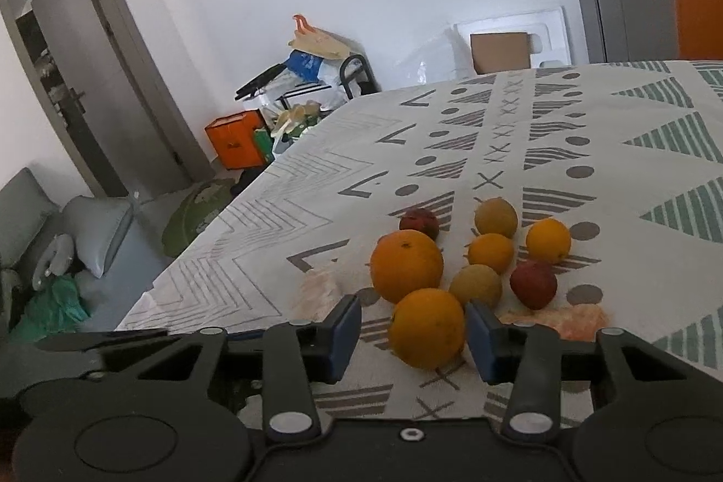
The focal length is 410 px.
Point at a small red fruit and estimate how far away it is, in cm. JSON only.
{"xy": [532, 281], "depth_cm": 19.1}
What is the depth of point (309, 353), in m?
0.091
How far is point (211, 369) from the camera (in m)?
0.069
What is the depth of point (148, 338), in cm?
18.5
